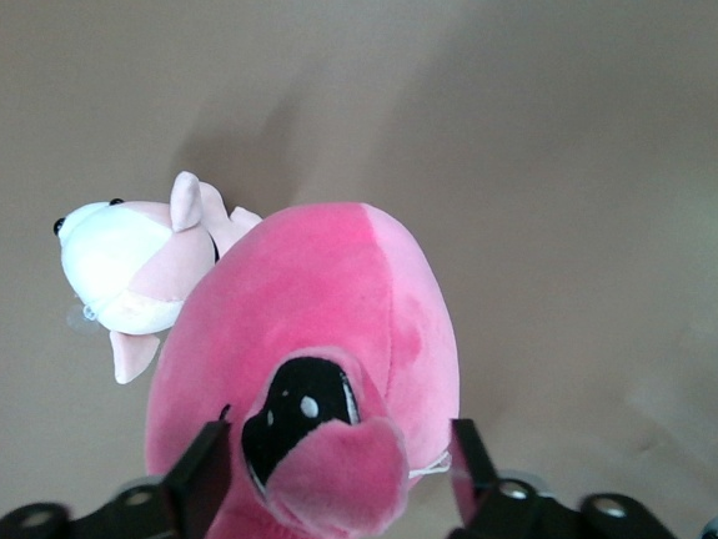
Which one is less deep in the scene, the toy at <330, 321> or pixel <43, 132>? It's the toy at <330, 321>.
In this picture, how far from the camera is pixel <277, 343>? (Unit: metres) I'd estimate 0.173 m.
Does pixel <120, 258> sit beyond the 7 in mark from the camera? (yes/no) Yes
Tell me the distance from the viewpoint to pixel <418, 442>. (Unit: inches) It's 7.1 in away.
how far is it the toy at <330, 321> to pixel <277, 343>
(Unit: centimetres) roughly 2.0 cm
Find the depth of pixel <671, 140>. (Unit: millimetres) The camera is 488 mm from pixel <671, 140>.
